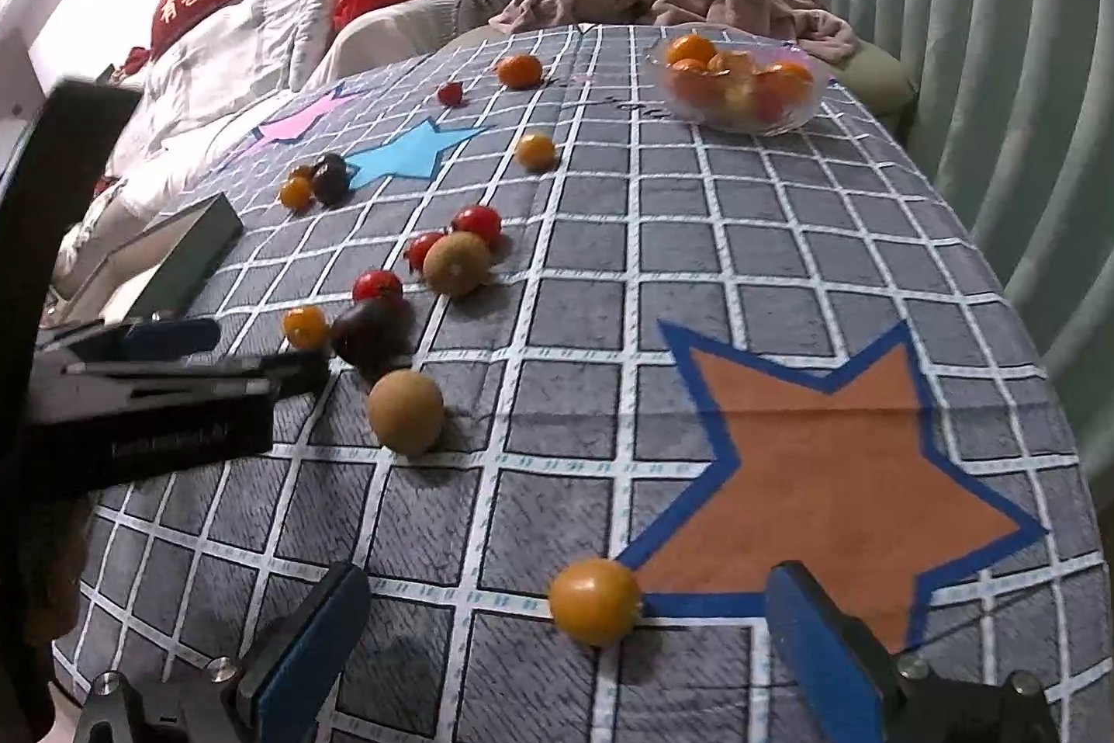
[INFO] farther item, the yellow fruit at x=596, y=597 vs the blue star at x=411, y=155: the blue star
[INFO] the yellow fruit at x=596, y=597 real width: 2.2 cm
